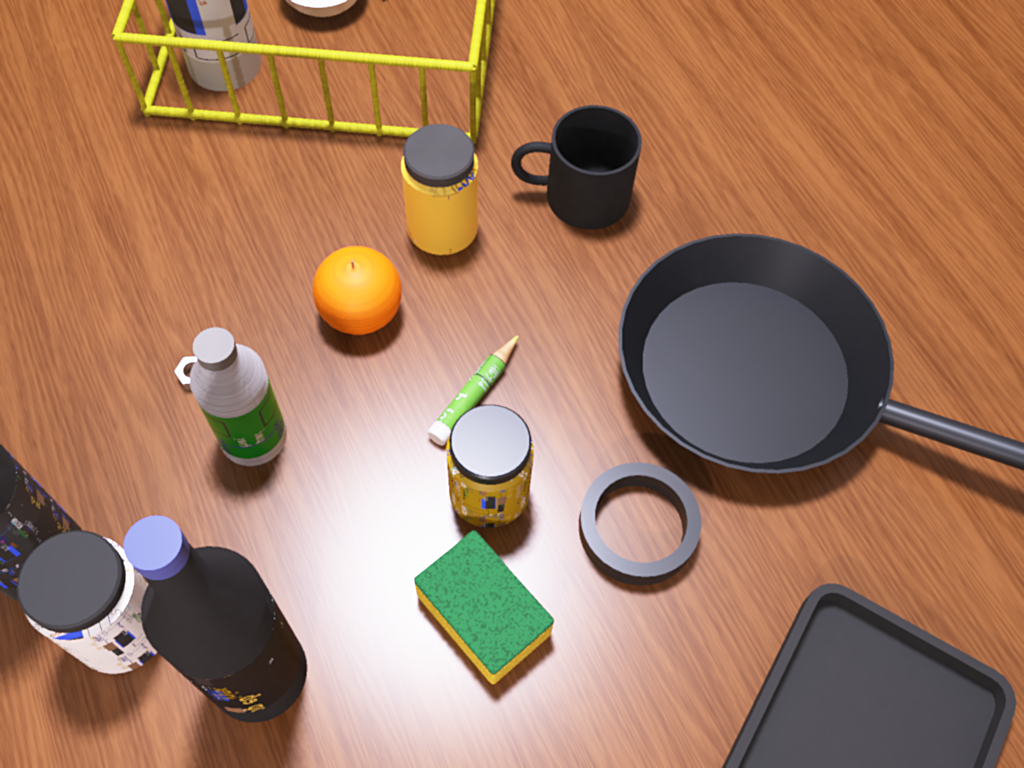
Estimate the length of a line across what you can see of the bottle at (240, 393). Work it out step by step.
Real size ≈ 5.6 cm
Opposite edges: (203, 412), (268, 379)
Size in pixels = √((268 − 203)² + (412 − 379)²) = 73 px
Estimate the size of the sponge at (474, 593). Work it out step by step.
Real size ≈ 10.1 cm
Opposite edges: (441, 555), (526, 655)
Size in pixels = √((526 − 441)² + (655 − 555)²) = 131 px
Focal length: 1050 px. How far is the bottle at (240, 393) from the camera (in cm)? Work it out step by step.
Depth = focal length × real size / size in pixels = 1050 × 5.6 / 73 = 80.5 cm
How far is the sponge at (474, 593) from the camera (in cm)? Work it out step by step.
Depth = focal length × real size / size in pixels = 1050 × 10.1 / 131 = 81.0 cm
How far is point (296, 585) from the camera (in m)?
0.852
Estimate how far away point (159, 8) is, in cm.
108.5
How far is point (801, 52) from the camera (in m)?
1.144
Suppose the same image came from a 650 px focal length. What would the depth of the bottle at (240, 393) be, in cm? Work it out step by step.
Depth = focal length × real size / size in pixels = 650 × 5.6 / 73 = 49.9 cm
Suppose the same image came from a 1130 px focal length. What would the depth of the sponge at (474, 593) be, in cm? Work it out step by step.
Depth = focal length × real size / size in pixels = 1130 × 10.1 / 131 = 87.1 cm
